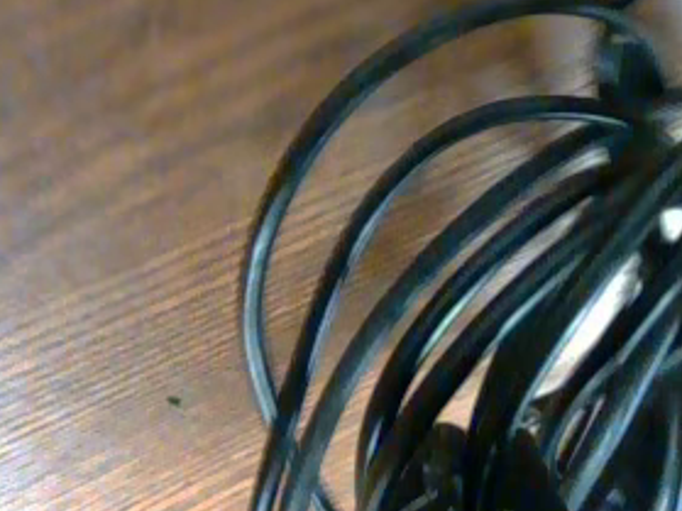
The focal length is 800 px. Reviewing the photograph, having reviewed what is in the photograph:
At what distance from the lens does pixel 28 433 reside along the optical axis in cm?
15.0

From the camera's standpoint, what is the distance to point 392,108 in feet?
0.450

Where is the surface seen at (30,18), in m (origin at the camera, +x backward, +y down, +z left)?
(-0.119, -0.034, 0.043)

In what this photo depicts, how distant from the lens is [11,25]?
0.119 meters

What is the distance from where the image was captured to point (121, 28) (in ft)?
0.401

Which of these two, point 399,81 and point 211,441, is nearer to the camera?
point 399,81

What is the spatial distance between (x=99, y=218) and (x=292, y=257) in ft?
0.105

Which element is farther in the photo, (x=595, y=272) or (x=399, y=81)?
(x=399, y=81)

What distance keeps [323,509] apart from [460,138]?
0.079 meters

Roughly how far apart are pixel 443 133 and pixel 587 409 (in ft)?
0.173

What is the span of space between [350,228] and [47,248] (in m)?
0.047

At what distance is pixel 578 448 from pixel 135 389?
0.078 meters

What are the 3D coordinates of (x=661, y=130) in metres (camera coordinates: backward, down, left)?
(-0.132, -0.022, -0.056)

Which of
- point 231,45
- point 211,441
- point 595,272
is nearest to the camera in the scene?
point 595,272

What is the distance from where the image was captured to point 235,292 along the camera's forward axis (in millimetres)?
147

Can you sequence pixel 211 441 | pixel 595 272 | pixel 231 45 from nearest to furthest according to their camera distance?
pixel 595 272 < pixel 231 45 < pixel 211 441

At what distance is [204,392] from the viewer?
0.507ft

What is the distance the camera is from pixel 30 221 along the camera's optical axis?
133 millimetres

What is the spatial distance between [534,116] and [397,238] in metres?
0.035

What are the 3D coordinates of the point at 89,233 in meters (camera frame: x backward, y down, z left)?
(-0.136, -0.004, 0.039)

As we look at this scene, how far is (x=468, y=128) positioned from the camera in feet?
0.447

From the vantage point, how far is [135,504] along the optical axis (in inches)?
6.38

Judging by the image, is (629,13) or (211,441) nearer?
(629,13)
